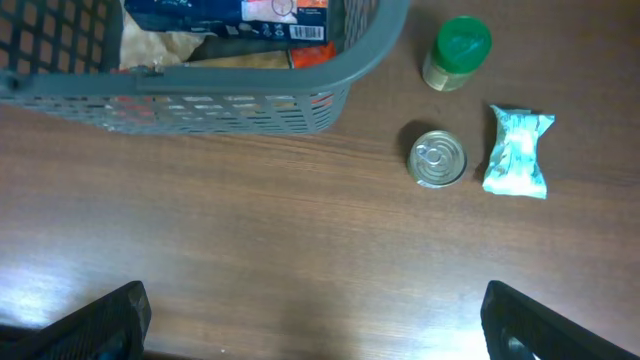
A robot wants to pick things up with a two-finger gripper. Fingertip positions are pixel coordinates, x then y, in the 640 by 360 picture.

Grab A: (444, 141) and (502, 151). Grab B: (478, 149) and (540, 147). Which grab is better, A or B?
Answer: B

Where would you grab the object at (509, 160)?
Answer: [[480, 144], [539, 154]]

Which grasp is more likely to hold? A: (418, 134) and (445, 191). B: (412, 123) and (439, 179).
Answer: A

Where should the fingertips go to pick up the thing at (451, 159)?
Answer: [[415, 136], [451, 189]]

